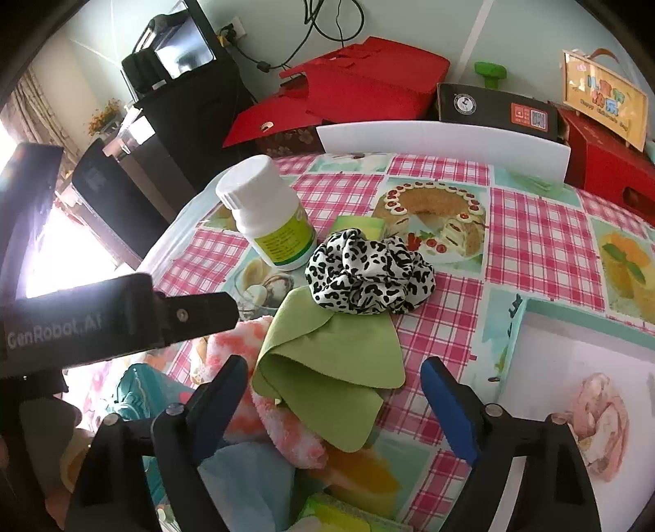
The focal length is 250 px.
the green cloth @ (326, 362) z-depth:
0.132m
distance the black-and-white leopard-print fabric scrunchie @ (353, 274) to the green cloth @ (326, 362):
0.055m
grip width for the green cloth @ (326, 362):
0.070m
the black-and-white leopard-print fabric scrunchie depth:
0.151m
